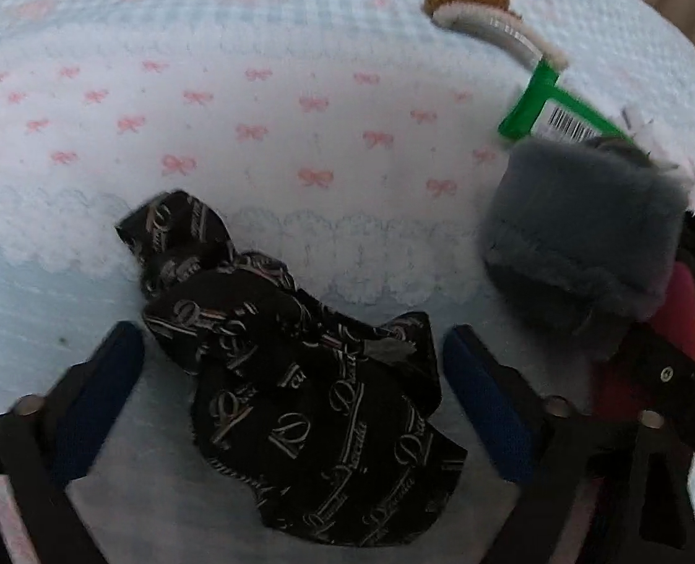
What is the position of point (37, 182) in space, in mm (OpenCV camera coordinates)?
(-146, -43, 132)

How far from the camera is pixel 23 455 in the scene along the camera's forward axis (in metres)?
0.049

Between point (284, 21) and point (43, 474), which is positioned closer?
point (43, 474)

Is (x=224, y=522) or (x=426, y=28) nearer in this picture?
(x=224, y=522)

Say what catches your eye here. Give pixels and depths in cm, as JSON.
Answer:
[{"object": "black printed cloth", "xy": [295, 388], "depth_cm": 9.0}, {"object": "bed cover", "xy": [47, 122], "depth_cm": 14.6}]

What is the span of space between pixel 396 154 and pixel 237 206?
85 millimetres

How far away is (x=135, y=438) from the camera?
10.6 cm

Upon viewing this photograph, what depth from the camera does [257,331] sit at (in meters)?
0.092

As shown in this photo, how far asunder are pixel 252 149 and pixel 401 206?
0.074 m

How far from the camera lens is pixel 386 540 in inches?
3.51

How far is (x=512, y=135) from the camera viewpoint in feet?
0.631

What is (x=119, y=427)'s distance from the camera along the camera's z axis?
10.6 cm

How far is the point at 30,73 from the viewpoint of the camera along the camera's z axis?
15.8 centimetres

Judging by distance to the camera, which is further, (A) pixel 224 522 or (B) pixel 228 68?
(B) pixel 228 68

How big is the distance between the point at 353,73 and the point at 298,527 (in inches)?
8.92

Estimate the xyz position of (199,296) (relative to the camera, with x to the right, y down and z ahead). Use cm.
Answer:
(-3.9, 0.4, 9.6)

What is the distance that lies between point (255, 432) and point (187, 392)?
43mm

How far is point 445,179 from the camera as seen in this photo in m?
0.185
